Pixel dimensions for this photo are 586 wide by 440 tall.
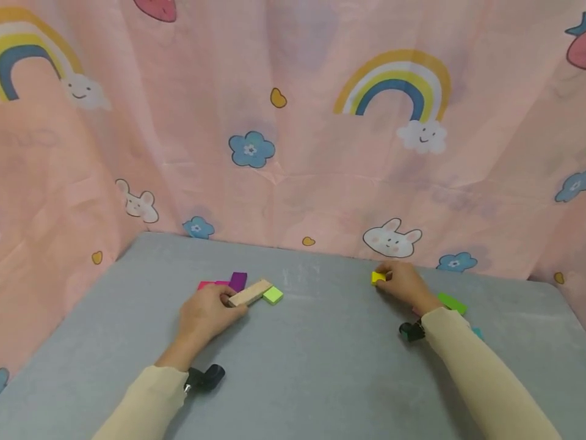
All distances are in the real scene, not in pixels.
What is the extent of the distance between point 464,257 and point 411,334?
263 millimetres

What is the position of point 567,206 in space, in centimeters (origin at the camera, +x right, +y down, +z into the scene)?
(54.1, -3.0, 53.5)

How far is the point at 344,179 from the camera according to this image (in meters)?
0.58

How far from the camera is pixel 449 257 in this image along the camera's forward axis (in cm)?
64.8

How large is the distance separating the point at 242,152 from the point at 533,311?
2.302 feet

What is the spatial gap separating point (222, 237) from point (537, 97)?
669mm

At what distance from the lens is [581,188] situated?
50.7 centimetres

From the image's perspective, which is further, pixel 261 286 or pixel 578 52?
pixel 261 286

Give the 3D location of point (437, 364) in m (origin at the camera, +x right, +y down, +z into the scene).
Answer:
(0.259, 0.288, 0.509)

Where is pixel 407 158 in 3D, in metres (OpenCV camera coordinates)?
(0.208, -0.123, 0.519)

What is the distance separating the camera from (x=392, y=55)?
1.372 feet

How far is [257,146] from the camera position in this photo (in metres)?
0.56

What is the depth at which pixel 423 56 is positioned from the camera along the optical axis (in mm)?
409

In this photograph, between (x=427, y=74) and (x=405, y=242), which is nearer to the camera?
(x=427, y=74)

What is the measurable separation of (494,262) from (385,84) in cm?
49.9

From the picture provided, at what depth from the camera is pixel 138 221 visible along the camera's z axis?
727mm

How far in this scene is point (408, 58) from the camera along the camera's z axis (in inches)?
16.39

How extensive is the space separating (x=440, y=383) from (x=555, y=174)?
454mm

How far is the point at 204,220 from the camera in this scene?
70.6 cm

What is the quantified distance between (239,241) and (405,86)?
1.646ft

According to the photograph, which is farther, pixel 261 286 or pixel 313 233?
pixel 313 233
